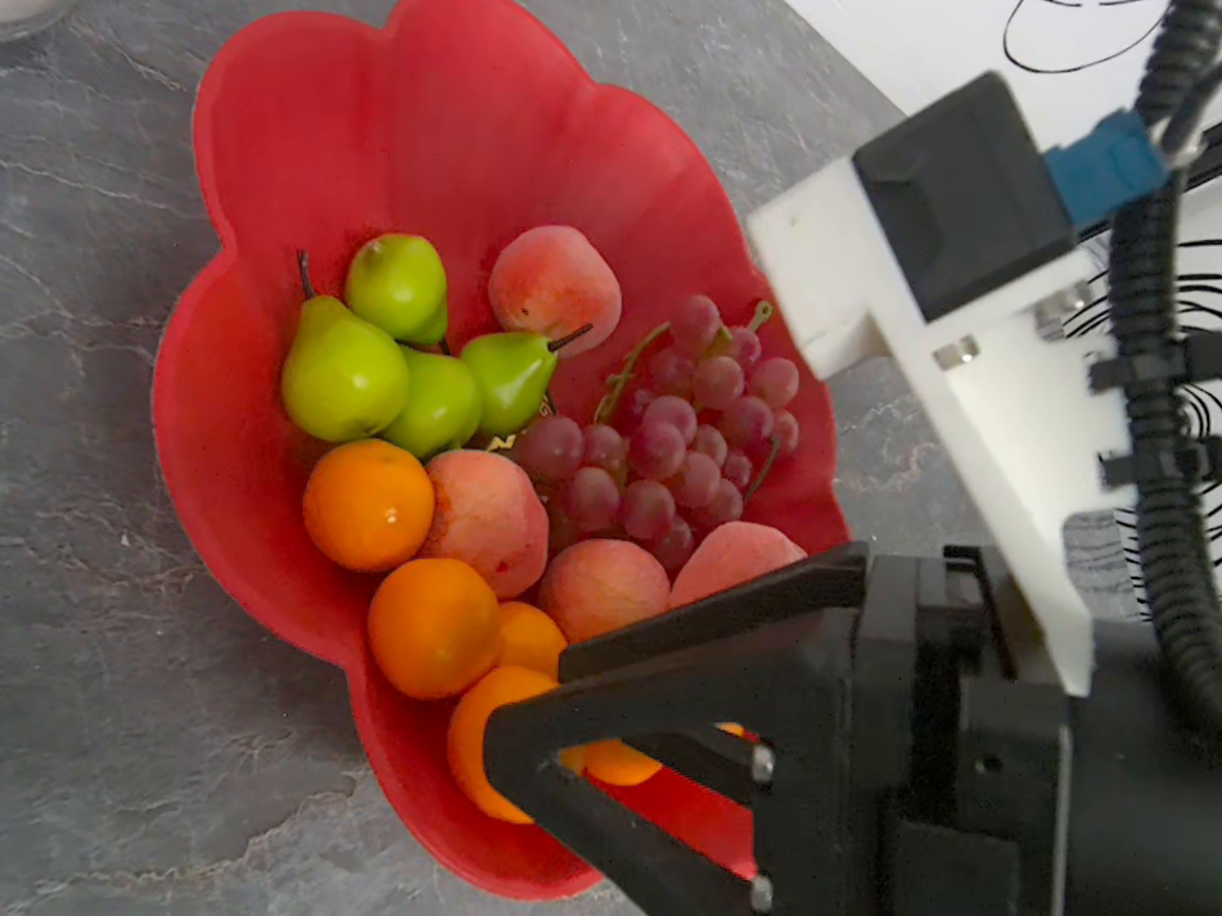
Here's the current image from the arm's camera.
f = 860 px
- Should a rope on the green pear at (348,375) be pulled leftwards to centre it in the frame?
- no
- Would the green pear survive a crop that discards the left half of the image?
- no
